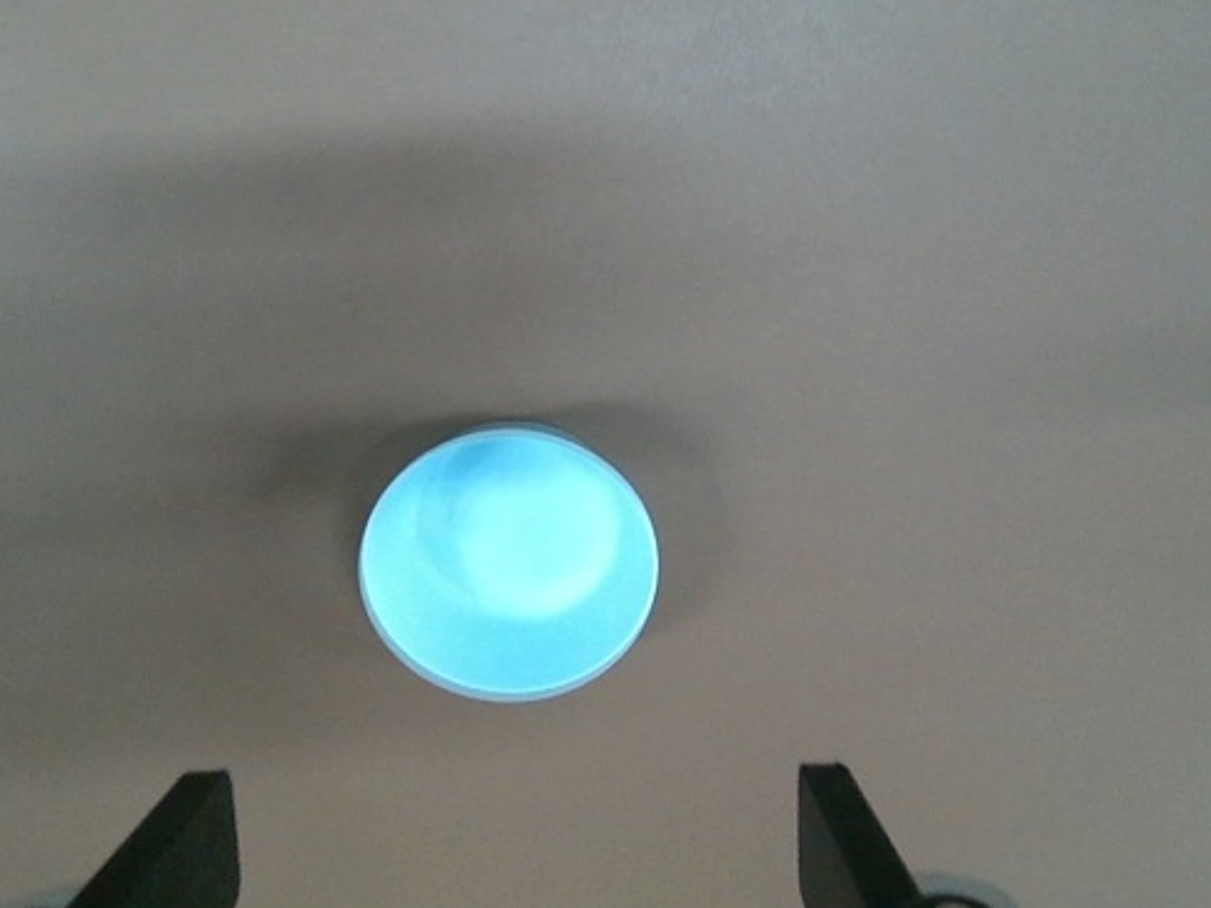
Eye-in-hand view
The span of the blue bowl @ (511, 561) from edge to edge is 11.9 centimeters.
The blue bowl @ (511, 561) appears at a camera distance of 43.0 centimeters.
